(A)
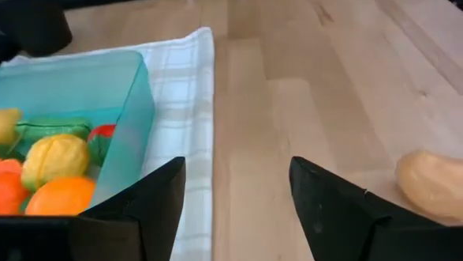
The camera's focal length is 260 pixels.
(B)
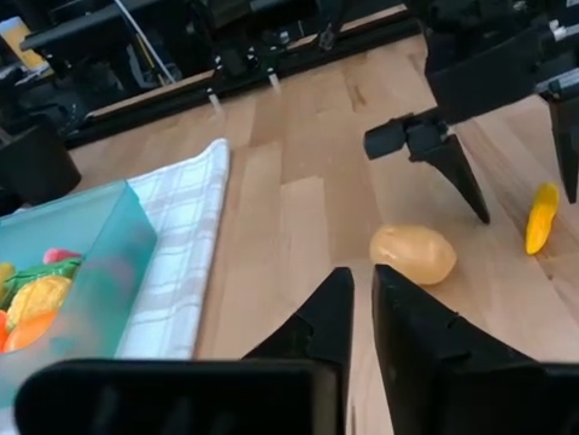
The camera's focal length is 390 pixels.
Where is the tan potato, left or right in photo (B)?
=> right
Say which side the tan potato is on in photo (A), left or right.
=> right
